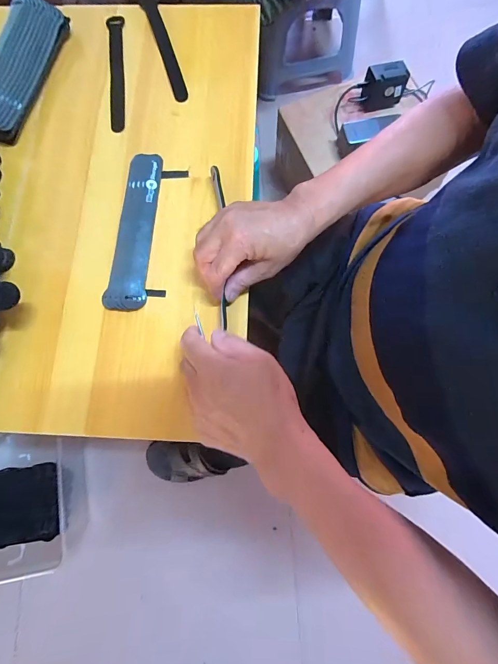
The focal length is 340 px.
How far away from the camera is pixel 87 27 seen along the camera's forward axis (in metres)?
0.448

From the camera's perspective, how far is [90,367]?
383 millimetres

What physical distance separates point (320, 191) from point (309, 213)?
0.089ft

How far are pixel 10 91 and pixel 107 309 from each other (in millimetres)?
322

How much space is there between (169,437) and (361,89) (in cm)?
75.6

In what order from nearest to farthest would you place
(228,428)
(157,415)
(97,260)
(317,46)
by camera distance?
(228,428) → (157,415) → (97,260) → (317,46)

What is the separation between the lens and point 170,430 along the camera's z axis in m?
0.375

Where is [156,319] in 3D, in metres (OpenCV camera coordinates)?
(-0.107, -0.019, 0.395)

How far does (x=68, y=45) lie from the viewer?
44.1 centimetres

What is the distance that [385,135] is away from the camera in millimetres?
339

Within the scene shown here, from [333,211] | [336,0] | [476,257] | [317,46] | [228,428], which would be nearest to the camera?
[476,257]

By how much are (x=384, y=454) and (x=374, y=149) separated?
13.44 inches

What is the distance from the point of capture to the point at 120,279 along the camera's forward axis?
396 millimetres

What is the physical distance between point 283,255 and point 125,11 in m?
0.460

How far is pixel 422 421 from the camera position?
32.3 centimetres

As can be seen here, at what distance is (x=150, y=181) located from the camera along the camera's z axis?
0.407m

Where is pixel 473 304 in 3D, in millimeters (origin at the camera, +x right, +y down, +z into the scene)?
(154, -21, 235)

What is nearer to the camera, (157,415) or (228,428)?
(228,428)

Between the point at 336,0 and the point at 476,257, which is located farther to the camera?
the point at 336,0

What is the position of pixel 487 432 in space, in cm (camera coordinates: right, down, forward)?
(16.7, 6.7, 25.1)

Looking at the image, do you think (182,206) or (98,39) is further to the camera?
(98,39)

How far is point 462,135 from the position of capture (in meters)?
0.320

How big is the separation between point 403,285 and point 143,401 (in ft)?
0.939
